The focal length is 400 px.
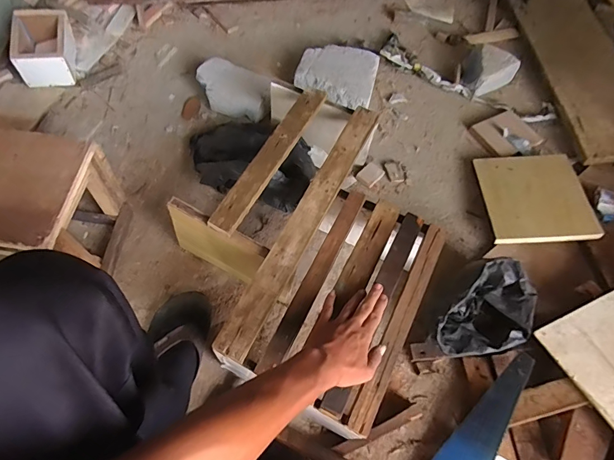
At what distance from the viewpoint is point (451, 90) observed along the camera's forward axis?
1084mm

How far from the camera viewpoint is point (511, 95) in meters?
1.095

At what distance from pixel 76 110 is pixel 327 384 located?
3.112ft

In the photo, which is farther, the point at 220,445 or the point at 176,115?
the point at 176,115

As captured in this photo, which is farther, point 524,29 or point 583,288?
point 524,29

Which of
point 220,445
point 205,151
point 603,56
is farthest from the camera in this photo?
point 603,56

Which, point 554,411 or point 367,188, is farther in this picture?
point 367,188

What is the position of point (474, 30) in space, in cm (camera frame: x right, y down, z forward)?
(49.2, -59.1, 123.0)

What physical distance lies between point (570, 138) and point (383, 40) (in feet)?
1.789

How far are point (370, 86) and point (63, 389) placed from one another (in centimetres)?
93.6

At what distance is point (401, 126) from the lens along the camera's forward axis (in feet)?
3.365

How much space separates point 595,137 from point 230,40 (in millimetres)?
971

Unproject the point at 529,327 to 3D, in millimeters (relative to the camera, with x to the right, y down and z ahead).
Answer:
(397, 177, 757)

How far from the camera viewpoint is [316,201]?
0.708 meters

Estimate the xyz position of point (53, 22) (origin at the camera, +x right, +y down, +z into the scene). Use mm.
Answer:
(-676, -554, 999)

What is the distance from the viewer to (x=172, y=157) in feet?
3.062

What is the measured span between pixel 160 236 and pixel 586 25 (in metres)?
1.264

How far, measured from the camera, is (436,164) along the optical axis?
3.220 feet

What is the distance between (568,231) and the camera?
0.846 meters

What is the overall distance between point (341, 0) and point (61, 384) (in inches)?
51.80

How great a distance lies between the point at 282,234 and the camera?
2.220ft

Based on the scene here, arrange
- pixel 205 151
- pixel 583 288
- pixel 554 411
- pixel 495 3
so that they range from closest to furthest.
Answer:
pixel 554 411 < pixel 583 288 < pixel 205 151 < pixel 495 3

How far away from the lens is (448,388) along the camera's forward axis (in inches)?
29.25
